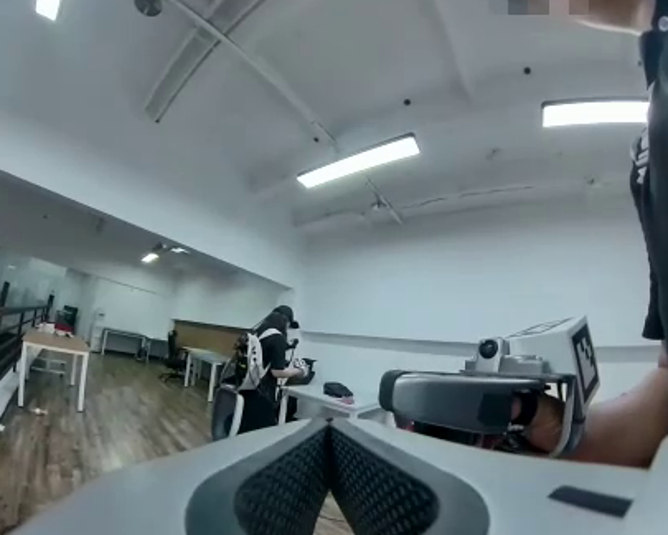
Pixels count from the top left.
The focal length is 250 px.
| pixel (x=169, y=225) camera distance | 2.44 metres |
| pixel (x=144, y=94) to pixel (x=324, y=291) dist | 3.40 metres |
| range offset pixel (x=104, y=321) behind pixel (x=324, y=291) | 0.83 metres |
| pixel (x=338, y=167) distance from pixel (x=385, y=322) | 1.90 metres |
